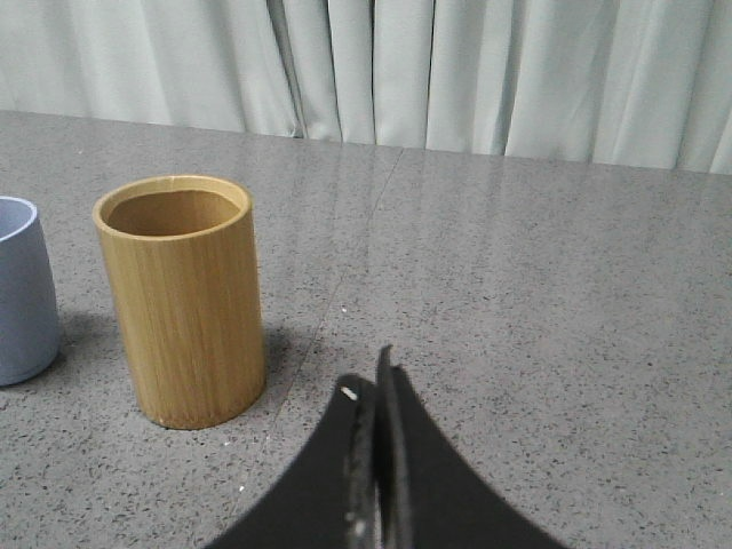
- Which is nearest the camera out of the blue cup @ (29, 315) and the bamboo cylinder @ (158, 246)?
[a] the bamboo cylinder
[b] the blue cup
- [a] the bamboo cylinder
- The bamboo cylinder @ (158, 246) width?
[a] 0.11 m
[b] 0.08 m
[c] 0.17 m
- [b] 0.08 m
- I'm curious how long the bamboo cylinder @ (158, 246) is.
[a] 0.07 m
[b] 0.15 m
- [b] 0.15 m
